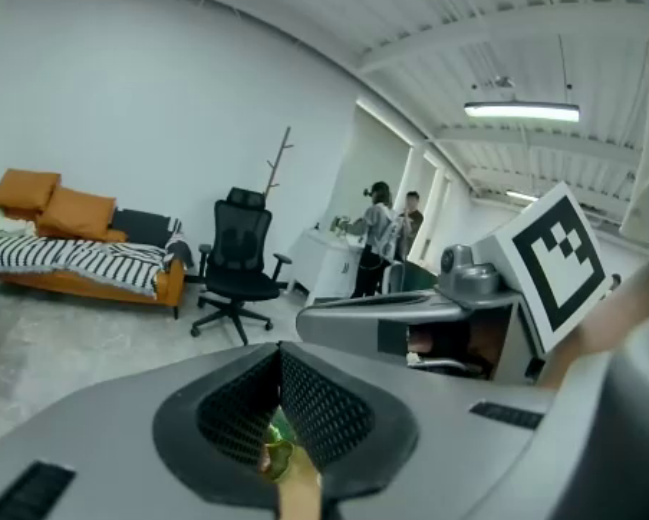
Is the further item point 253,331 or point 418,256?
point 418,256

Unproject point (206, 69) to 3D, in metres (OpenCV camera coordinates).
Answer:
(-0.985, -1.699, 1.324)

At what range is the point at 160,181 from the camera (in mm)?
1473

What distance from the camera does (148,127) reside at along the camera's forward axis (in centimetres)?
124.4

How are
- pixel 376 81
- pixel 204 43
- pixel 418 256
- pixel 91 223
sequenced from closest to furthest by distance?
pixel 91 223 → pixel 204 43 → pixel 376 81 → pixel 418 256

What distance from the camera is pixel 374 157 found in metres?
2.940

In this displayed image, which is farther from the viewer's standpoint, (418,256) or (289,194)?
(418,256)

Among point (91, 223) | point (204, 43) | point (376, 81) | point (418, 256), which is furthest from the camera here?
point (418, 256)

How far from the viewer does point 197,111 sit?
143.9 cm

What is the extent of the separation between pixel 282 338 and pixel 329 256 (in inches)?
37.34

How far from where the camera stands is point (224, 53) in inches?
53.10

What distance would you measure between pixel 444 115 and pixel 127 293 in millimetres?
4342

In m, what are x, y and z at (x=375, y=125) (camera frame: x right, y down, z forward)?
(0.790, -1.875, 2.798)

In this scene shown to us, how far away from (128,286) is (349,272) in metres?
2.147

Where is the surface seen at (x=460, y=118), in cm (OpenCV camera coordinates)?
(213.7, -202.6, 274.2)

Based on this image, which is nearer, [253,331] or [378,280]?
[253,331]

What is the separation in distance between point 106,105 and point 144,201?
91.4cm

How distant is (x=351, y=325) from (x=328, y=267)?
220.7 centimetres

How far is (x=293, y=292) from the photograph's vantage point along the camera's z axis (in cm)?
271.6

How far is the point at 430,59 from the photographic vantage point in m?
1.739

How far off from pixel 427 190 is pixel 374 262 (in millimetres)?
2689

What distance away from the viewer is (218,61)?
1.352 m

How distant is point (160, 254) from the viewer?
54.63 inches
